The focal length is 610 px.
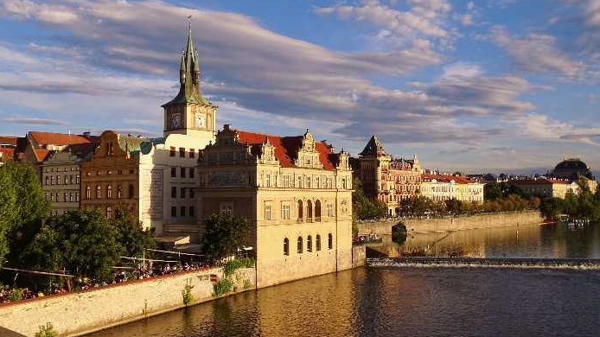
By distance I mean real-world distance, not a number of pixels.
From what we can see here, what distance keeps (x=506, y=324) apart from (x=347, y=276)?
24077 mm

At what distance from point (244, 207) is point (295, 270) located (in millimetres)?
9180

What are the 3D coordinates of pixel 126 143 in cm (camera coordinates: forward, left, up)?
(7066, 2009, 295)

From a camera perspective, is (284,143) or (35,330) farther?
(284,143)

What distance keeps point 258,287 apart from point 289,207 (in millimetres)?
9461

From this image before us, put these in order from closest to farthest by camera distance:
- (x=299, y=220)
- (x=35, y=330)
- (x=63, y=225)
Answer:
(x=35, y=330), (x=63, y=225), (x=299, y=220)

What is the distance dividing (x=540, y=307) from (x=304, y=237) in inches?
976

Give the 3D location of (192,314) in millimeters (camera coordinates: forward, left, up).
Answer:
(48082, 8483, -11547)

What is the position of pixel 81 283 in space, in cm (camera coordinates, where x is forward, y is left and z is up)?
(4667, 1671, -883)

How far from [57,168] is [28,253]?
37.3 meters

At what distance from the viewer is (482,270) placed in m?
68.7

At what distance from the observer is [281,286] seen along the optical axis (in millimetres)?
60361

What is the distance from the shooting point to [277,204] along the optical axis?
204 feet

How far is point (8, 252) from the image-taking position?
42.6m

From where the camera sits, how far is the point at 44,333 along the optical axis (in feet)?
125

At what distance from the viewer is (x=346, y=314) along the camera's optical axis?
48.8 m

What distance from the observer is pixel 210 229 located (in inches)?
2189

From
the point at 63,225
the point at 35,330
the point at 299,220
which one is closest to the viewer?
the point at 35,330

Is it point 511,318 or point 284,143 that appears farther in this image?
point 284,143

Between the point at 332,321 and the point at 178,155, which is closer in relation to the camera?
the point at 332,321

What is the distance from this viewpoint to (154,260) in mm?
51620

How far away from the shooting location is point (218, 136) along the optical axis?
62.8 m

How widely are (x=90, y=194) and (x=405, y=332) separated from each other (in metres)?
45.5
